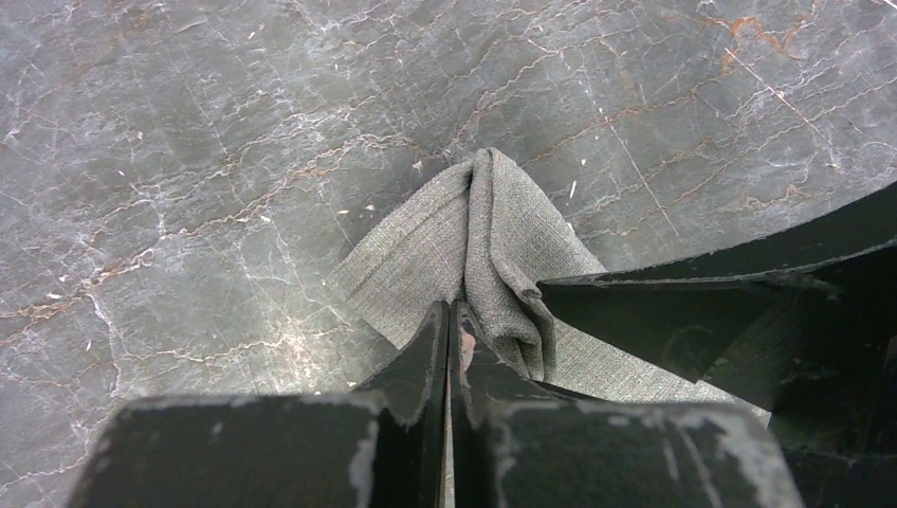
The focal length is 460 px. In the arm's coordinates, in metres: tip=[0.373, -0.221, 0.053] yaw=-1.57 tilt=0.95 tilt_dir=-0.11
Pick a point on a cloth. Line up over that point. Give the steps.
Cloth: at (477, 238)
Where the gripper would land: (436, 306)
Gap right in the image ~ 0.012 m
Gap up in the image ~ 0.026 m
Image right, in the arm's axes = (cos(yaw), sin(yaw)) = (cos(-1.57), sin(-1.57)) = (0.001, -1.000)
Image up, in the arm's axes = (-sin(yaw), cos(yaw)) = (1.000, 0.001)
Move = gap right * image right + gap up * image up = 0.012 * (0.001, -1.000) + 0.026 * (1.000, 0.001) = (0.026, -0.012) m
Target = tip + move = (0.373, -0.221) + (0.026, -0.012) = (0.399, -0.233) m
Length of the move = sqrt(0.026**2 + (-0.012)**2) = 0.029 m
Lined up before moving (within 0.02 m)? 0.029 >= 0.02, so no
